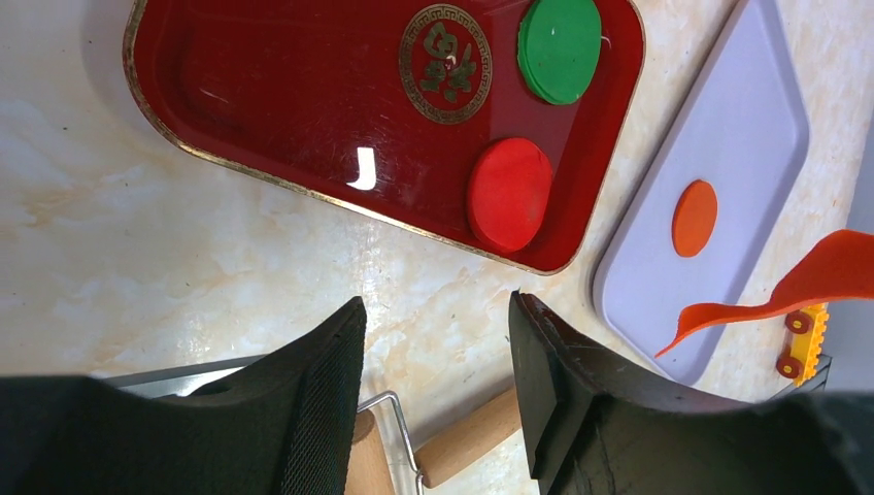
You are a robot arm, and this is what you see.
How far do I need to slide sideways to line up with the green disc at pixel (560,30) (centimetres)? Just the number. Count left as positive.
-6.4

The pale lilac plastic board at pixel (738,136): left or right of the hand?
right

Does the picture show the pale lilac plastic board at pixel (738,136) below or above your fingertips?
above

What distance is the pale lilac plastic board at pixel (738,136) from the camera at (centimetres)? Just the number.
40.0

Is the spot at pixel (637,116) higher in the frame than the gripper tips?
yes

